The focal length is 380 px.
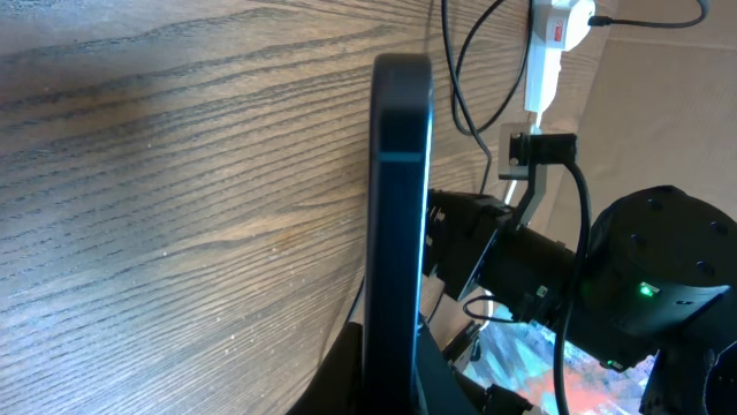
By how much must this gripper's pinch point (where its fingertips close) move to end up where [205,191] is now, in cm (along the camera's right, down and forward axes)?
(-8.8, -4.3, 10.8)

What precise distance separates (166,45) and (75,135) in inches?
2.11

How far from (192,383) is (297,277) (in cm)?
9.7

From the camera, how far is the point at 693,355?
8.11 inches

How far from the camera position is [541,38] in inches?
17.68

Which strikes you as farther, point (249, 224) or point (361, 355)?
point (249, 224)

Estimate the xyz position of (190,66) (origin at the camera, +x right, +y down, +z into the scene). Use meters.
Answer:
(-0.084, -0.067, 0.175)

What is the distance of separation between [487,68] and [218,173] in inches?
12.74

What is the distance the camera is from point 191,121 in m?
0.184

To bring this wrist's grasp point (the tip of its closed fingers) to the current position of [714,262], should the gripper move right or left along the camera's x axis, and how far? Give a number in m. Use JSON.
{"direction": "right", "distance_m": 0.163}

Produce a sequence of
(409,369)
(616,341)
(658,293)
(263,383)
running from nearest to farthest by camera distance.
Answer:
(409,369) < (658,293) < (616,341) < (263,383)

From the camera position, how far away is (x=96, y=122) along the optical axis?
0.154m

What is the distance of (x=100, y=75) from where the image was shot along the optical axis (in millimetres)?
150

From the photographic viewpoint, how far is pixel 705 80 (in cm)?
72.6

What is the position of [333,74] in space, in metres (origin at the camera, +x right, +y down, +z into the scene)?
(-0.024, -0.087, 0.244)

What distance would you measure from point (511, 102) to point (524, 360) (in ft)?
3.131

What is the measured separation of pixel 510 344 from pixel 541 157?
107.7 centimetres

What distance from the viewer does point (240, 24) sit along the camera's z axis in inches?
7.33

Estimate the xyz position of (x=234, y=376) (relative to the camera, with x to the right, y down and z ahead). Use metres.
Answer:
(-0.098, 0.122, 0.271)

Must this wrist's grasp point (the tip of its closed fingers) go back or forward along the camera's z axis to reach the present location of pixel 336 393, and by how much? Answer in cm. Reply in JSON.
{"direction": "back", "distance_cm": 3.7}

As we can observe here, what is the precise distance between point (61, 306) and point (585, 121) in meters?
0.984

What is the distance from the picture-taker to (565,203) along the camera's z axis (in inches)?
37.20

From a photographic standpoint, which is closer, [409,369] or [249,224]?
[409,369]

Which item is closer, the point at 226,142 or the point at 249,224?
the point at 226,142

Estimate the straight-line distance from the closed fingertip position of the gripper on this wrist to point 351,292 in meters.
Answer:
0.262

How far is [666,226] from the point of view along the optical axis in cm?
18.8

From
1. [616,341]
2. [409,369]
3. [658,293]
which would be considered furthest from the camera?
[616,341]
